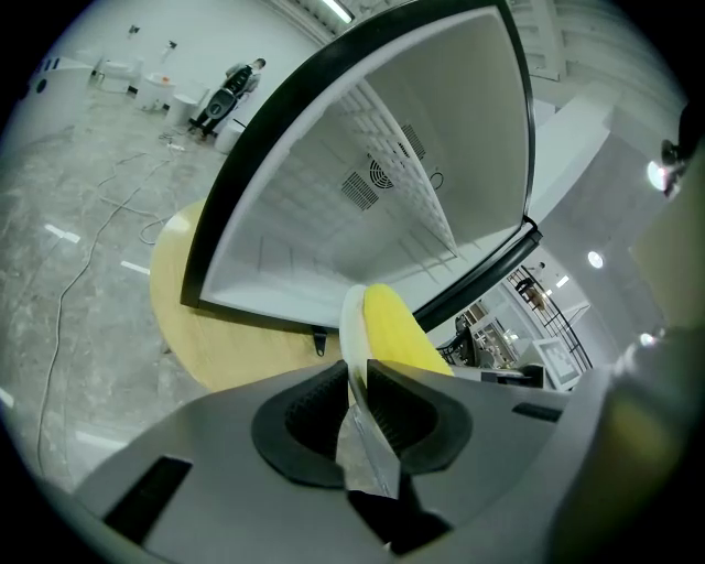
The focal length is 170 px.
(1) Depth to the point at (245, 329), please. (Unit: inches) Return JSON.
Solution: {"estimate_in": 8.5}
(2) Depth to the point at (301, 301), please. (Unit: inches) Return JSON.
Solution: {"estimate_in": 10.6}
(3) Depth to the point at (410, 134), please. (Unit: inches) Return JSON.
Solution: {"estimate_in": 10.3}
